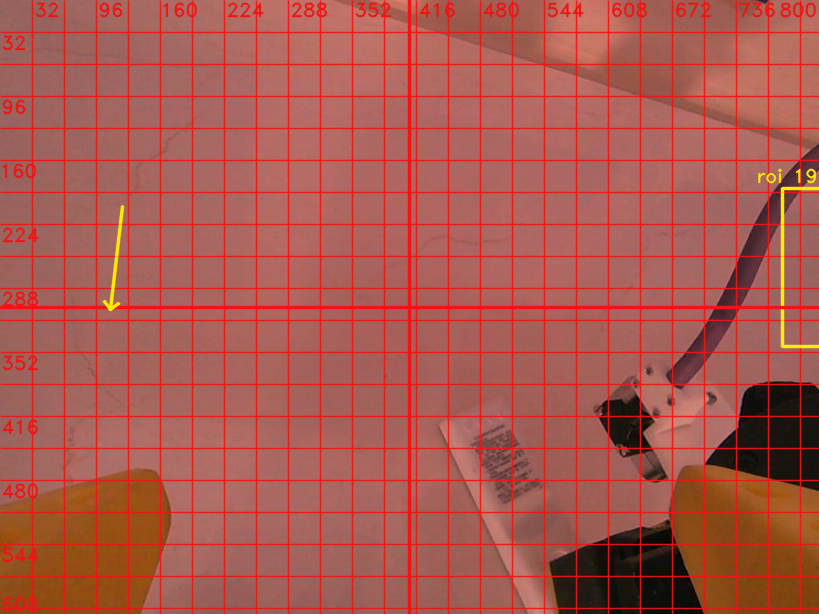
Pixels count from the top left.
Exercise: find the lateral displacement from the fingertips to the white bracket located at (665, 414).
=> 10.0 centimeters to the right.
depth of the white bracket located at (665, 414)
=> Close to 20.0 centimeters.
